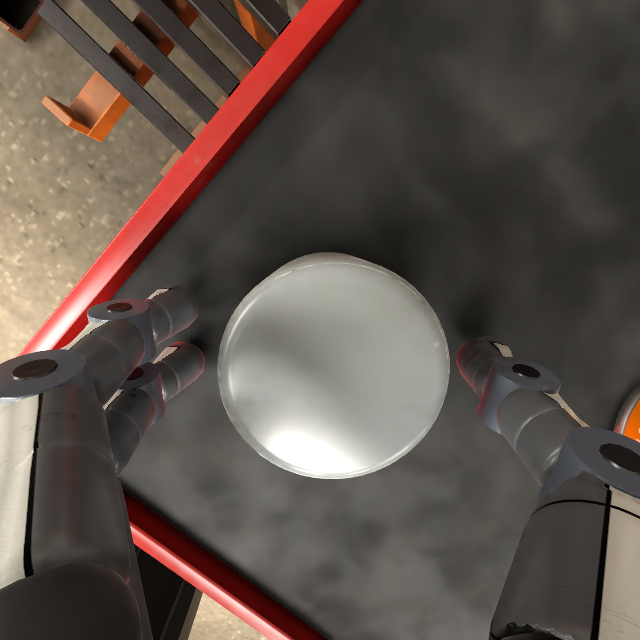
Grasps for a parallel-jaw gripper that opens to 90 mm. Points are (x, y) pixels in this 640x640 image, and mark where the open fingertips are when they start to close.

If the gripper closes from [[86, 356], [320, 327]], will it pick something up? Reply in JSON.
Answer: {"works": false, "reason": "finger_hits_object"}

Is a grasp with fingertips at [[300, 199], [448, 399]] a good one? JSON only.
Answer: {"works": true}

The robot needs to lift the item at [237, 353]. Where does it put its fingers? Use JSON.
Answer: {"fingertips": [[210, 361], [450, 328]]}

